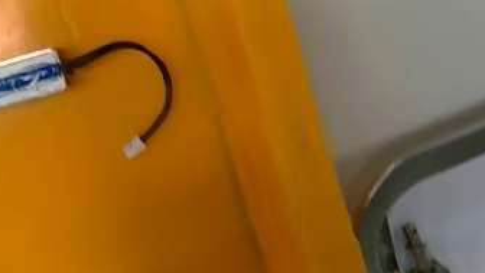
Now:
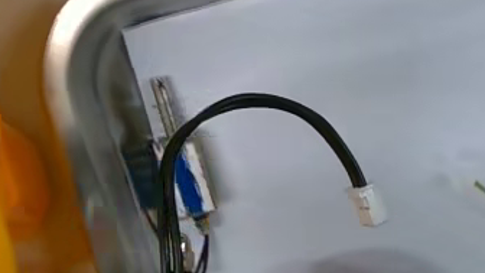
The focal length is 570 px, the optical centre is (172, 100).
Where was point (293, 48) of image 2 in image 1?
out of view
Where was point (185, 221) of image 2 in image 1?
out of view
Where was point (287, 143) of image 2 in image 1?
out of view
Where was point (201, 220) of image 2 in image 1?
out of view
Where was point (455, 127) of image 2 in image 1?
out of view
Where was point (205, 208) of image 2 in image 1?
out of view
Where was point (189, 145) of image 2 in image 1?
out of view
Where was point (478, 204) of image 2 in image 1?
out of view
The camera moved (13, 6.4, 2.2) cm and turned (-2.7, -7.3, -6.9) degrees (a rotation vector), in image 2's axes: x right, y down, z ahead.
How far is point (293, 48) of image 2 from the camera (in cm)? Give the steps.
In image 1: out of view, so can't triangulate
Depth by eye: about 20.6 cm
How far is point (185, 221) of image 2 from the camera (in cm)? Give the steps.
In image 1: out of view, so can't triangulate
Depth by eye: about 21.8 cm
